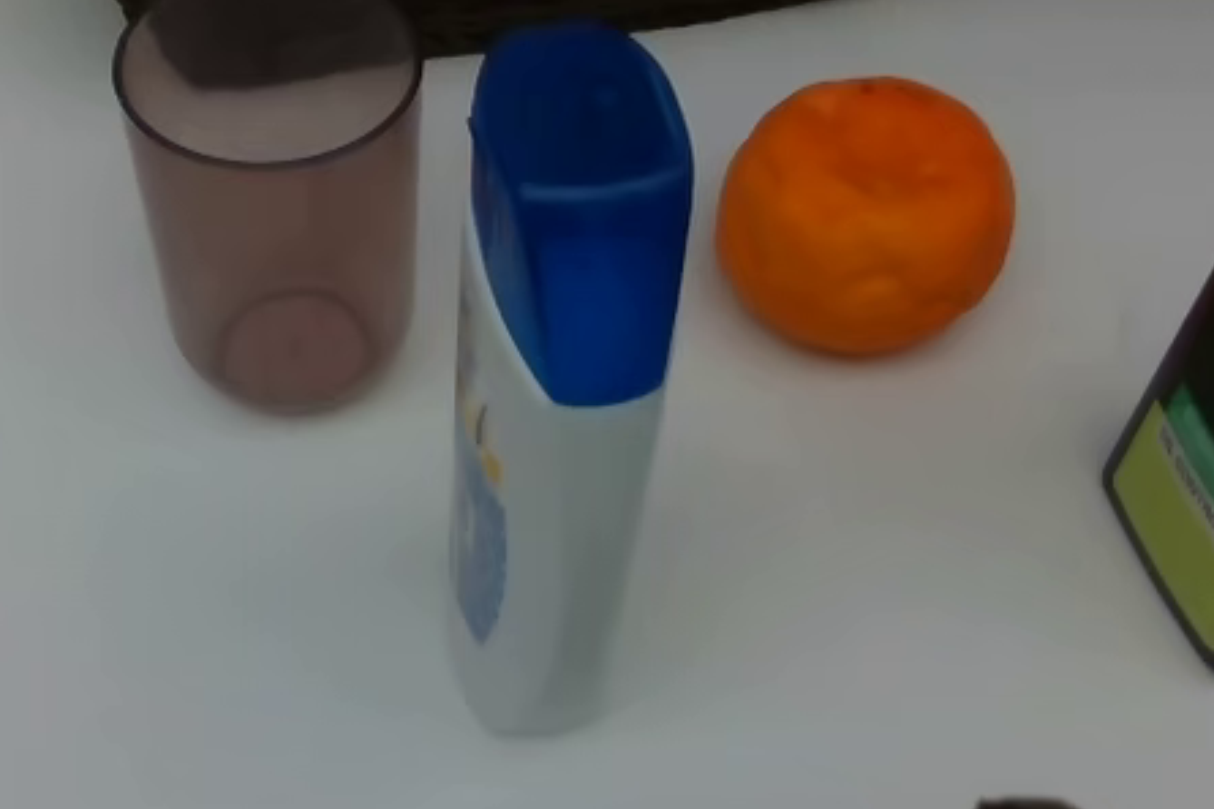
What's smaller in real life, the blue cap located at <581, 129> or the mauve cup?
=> the blue cap
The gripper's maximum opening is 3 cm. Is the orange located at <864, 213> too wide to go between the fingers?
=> yes
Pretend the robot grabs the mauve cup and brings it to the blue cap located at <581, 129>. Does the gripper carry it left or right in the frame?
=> right
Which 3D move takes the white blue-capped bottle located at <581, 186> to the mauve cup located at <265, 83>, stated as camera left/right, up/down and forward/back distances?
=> left: 5.9 cm / up: 4.9 cm / forward: 15.4 cm
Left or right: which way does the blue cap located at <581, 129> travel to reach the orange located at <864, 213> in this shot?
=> right
